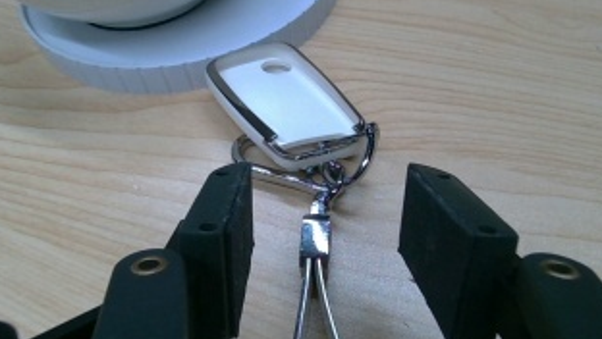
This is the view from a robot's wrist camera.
Input: Point to a white key fob, then give the depth in millimeters. Not visible? Then just say 'NOT_FOUND'.
Output: <288, 103>, 158 mm
Input: I'd like to know the distance between the point at <336, 183> and the point at <577, 41>. (Unit: millimeters) Answer in a sentence.
Output: From the point at <336, 183> to the point at <577, 41> it is 138 mm.
